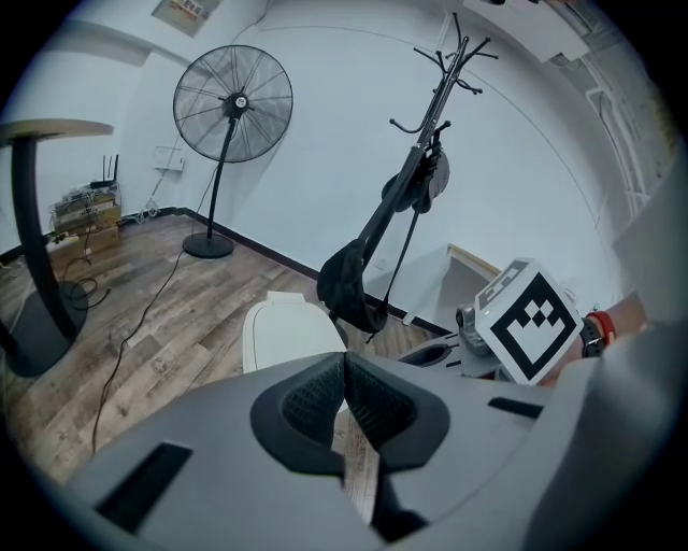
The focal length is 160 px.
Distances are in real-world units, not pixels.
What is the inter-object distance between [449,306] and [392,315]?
530 millimetres

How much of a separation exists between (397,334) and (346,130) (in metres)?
1.576

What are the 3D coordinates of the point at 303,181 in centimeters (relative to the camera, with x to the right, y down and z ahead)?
(-29.6, -67.8, 112.2)

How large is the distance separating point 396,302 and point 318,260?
0.754m

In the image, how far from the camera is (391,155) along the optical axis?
97.6cm

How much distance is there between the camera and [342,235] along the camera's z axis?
1.232m

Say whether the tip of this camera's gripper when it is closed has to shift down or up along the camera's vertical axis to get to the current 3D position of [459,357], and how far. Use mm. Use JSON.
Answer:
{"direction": "down", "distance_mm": 23}

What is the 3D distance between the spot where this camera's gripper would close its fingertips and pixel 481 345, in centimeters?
10.1

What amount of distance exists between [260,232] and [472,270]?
72.40 inches

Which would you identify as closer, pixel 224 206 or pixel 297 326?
pixel 297 326

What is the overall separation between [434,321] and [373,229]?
1226 millimetres

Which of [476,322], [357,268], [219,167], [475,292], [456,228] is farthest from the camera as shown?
[475,292]

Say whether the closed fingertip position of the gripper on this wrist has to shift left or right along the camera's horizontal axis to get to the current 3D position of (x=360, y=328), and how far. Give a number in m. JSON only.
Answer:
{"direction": "right", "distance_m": 0.059}

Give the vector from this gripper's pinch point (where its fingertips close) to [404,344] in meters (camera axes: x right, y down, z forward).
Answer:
(0.457, 0.503, 1.015)

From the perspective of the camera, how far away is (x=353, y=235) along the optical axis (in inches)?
48.03

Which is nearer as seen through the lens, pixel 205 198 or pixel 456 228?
pixel 456 228

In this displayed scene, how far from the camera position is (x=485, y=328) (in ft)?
0.272

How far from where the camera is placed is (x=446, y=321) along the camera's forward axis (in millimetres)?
1351

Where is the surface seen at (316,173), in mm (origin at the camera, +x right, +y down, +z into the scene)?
(-195, -720, 1092)

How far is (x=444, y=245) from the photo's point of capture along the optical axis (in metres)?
1.139

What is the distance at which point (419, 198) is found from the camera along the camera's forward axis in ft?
1.847

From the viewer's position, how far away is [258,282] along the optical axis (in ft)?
3.431

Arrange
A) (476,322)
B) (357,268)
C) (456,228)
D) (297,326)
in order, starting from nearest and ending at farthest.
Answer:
(476,322) → (297,326) → (357,268) → (456,228)

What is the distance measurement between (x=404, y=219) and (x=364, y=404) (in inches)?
48.00

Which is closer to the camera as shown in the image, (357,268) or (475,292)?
(357,268)

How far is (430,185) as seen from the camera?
0.537 metres

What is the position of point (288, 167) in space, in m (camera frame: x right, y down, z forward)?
(-0.417, -0.798, 1.095)
